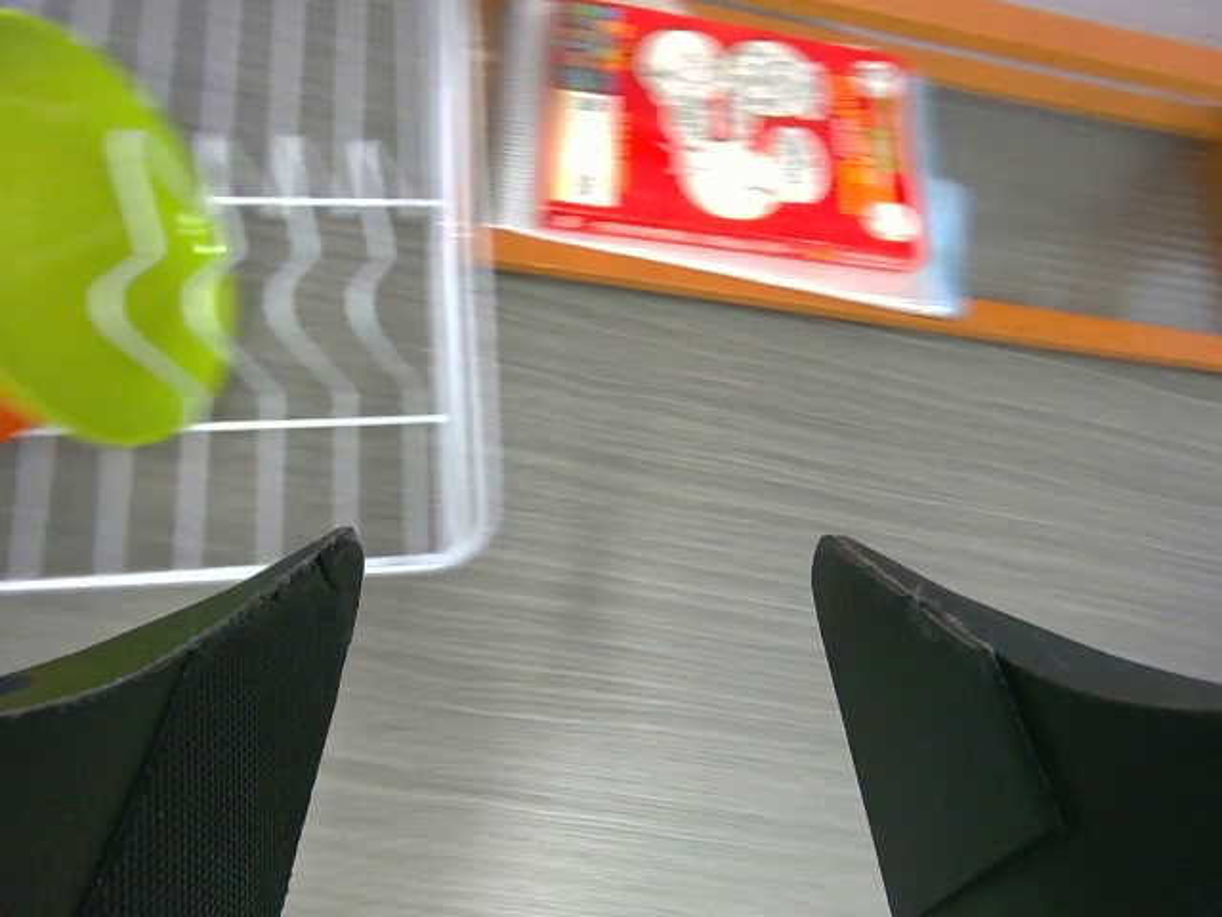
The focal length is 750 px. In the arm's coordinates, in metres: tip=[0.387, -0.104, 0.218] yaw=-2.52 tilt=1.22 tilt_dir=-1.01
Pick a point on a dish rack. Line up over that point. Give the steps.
Dish rack: at (329, 113)
Going straight down, the gripper lands at: (518, 648)
Error right in the image ≈ -0.111 m
Error up in the image ≈ 0.269 m
Image right, in the arm's axes = (cos(yaw), sin(yaw)) = (cos(-2.52), sin(-2.52)) = (-0.813, -0.582)
Image up, in the arm's axes = (-sin(yaw), cos(yaw)) = (0.582, -0.813)
Move = error right × image right + error up × image up = -0.111 × (-0.813, -0.582) + 0.269 × (0.582, -0.813) = (0.247, -0.154) m
Goal = tip + move = (0.387, -0.104) + (0.247, -0.154) = (0.634, -0.258) m
Distance to move = √(0.247² + (-0.154)²) = 0.291 m
Lined up before moving (within 0.02 m)? 0.291 ≥ 0.02, so no
